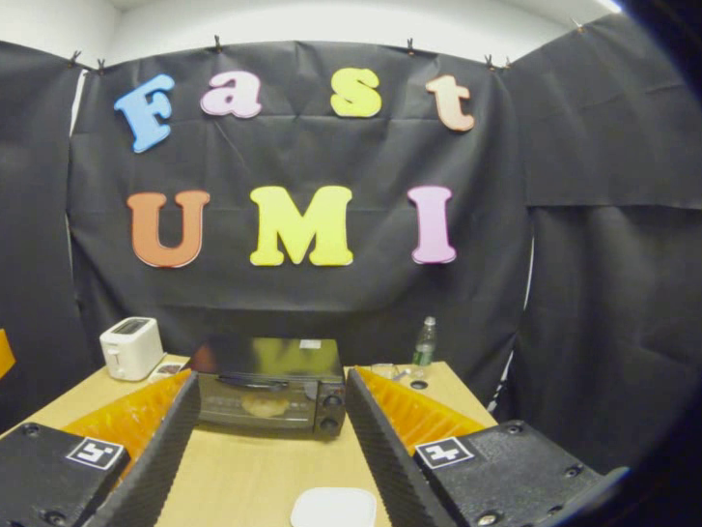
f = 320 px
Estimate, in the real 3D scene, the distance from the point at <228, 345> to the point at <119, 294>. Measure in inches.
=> 19.6 inches.
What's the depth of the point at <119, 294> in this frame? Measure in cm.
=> 82.5 centimeters.
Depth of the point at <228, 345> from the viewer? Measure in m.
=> 0.698 meters.
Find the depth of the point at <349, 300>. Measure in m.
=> 1.114 meters.
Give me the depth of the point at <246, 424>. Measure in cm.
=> 57.6 centimeters.
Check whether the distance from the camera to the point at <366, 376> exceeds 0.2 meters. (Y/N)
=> N.
